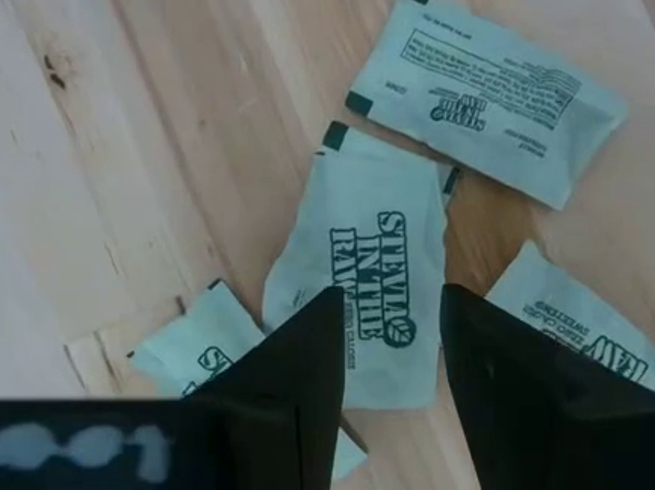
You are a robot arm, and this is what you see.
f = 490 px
### For someone standing behind the camera and facing the same way, is the green-and-white Stevia packet @ (536, 292) to their right or left of the sweetener packet @ (365, 247)?
right

### Would a block dropped immediately to the image-left of the green-and-white Stevia packet @ (536, 292) crowd the space between the green-and-white Stevia packet @ (536, 292) and the sweetener packet @ (365, 247)?
yes

### If the photo is cropped starting at the lower edge, would the green packet @ (459, 83) be removed before the sweetener packet @ (365, 247)?
no

